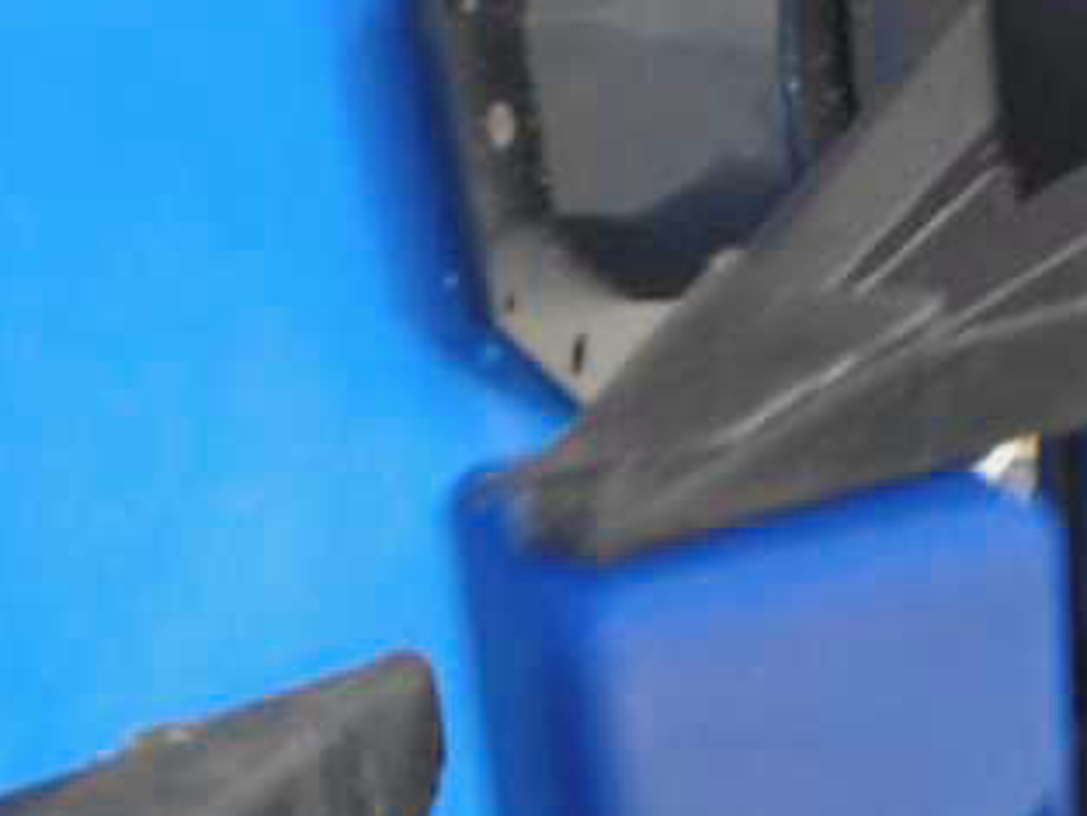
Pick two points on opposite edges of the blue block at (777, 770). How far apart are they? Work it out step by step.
Real size ≈ 4.5 cm
Edge pixels: (501, 785), (1070, 756)
Size in pixels = √((1070 - 501)² + (785 - 756)²) = 570 px
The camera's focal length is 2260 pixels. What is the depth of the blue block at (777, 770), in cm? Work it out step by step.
Depth = focal length × real size / size in pixels = 2260 × 4.5 / 570 = 17.8 cm
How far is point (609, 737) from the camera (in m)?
0.16
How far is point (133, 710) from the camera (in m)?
0.47
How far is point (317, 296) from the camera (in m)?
0.52
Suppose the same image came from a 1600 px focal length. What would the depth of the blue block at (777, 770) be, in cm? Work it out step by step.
Depth = focal length × real size / size in pixels = 1600 × 4.5 / 570 = 12.6 cm
